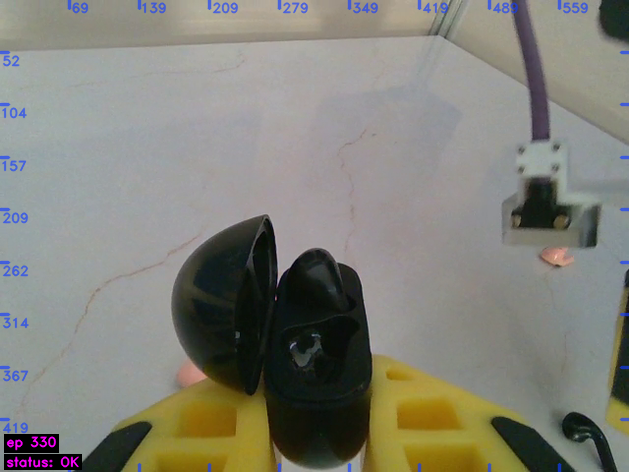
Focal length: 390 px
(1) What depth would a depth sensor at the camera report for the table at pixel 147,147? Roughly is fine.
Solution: It's roughly 12 inches from the lens.
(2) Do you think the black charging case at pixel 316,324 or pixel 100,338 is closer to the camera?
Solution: I'd say the black charging case at pixel 316,324.
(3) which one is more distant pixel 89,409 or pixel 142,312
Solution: Pixel 142,312.
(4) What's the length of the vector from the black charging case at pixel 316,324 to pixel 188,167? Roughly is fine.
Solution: Around 10 inches.
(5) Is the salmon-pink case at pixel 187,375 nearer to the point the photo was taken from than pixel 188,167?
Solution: yes
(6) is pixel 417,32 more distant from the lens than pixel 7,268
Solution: yes
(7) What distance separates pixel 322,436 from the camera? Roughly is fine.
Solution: 3 inches or so.
